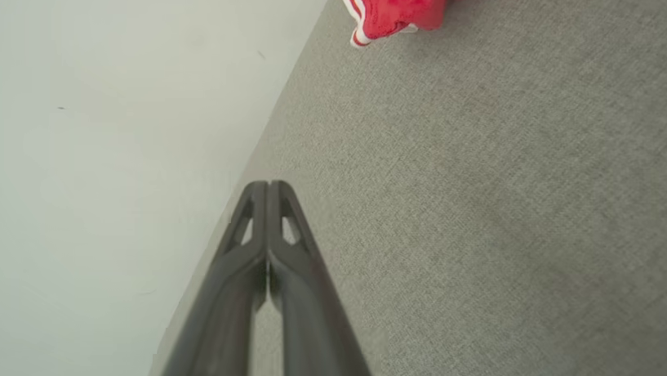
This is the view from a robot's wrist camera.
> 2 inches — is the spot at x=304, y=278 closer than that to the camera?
No
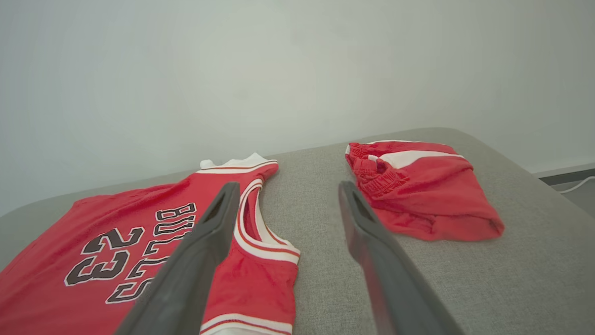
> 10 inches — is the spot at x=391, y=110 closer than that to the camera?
No
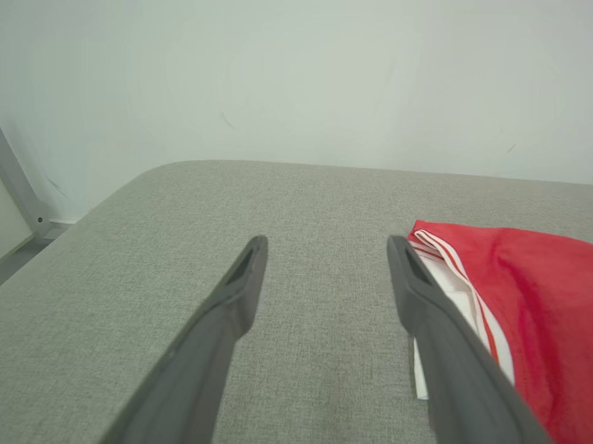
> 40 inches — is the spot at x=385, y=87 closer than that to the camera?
Yes
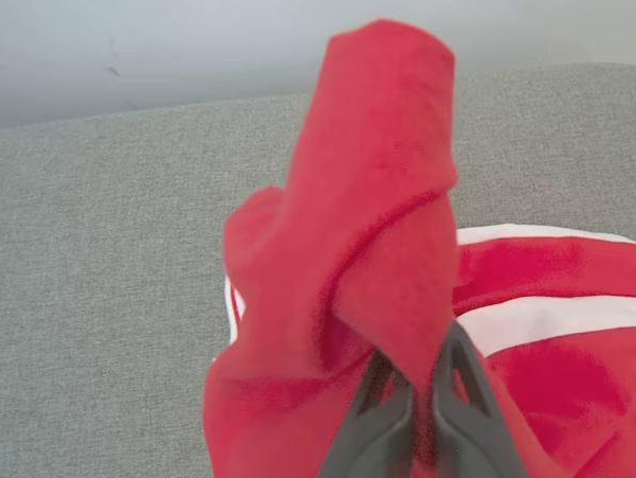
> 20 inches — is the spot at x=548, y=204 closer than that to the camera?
Yes
